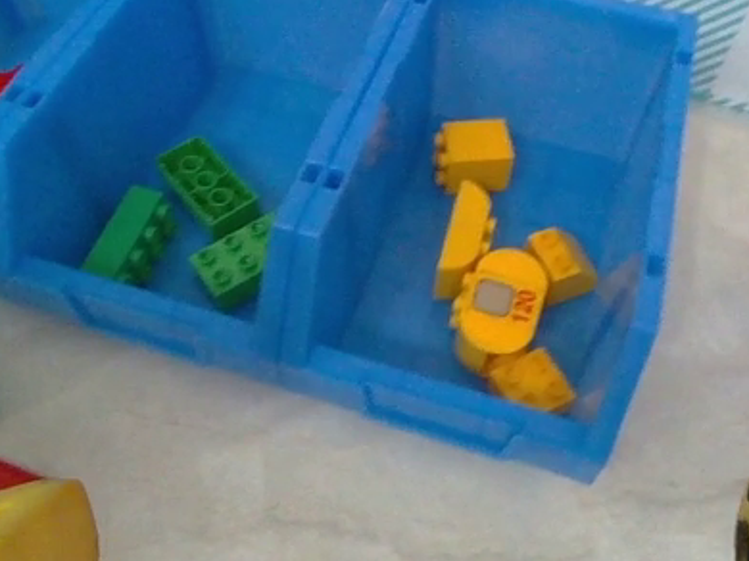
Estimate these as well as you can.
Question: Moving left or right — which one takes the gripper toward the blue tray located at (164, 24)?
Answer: Left

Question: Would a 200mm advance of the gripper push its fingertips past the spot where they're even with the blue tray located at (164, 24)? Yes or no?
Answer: No

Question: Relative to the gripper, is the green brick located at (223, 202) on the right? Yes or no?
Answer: No

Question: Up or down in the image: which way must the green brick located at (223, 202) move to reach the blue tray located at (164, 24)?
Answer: Up

